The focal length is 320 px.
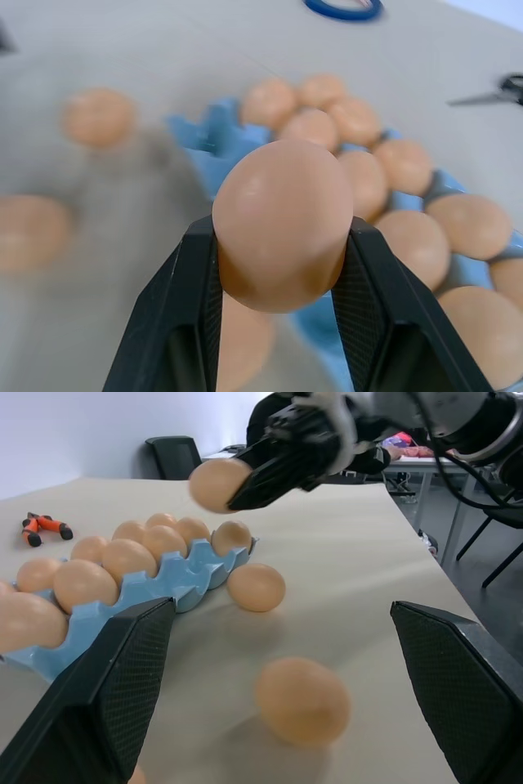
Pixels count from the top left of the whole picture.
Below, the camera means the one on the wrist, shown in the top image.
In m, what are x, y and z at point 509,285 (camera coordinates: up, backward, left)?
(-0.047, -0.166, -0.131)

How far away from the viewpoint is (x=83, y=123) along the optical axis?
0.752ft

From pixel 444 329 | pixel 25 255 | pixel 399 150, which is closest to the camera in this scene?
pixel 444 329

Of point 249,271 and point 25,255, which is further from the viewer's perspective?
point 25,255

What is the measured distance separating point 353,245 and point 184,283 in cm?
3.8

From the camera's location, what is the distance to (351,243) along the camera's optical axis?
0.244ft

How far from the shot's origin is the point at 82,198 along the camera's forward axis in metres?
0.22

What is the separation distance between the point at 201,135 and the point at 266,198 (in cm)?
18.0

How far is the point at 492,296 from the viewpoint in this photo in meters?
0.16

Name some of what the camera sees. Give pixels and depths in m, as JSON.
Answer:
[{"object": "egg", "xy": [281, 222], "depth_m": 0.073}]

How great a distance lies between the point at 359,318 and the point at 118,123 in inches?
8.66

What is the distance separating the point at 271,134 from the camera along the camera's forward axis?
0.774 ft

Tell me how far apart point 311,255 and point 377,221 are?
0.420 feet

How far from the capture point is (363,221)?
8.3 cm

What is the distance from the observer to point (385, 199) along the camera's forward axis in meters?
0.20

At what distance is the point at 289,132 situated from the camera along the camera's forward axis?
8.93 inches

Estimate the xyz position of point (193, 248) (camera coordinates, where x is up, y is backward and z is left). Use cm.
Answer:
(-1.2, -7.1, 1.4)

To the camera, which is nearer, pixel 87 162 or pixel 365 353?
pixel 365 353
